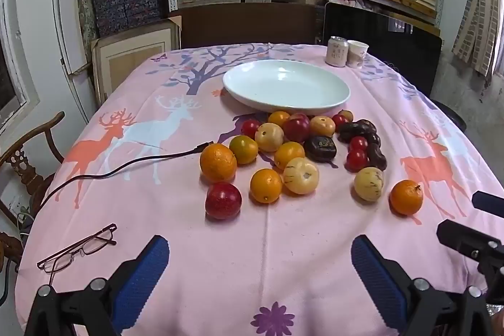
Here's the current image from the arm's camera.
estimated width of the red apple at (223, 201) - 1.4 in
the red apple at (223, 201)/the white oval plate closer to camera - the red apple
